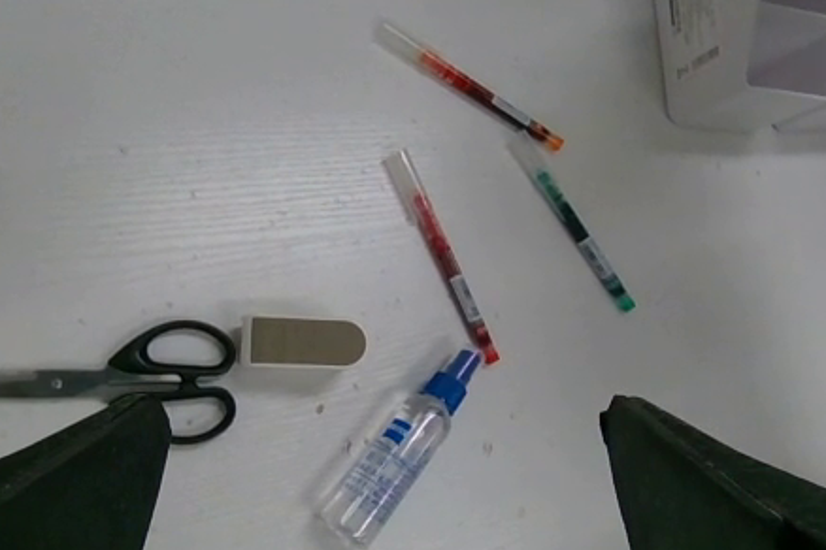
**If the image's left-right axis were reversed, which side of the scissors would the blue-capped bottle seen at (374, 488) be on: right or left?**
left

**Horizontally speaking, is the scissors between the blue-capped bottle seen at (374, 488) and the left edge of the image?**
yes

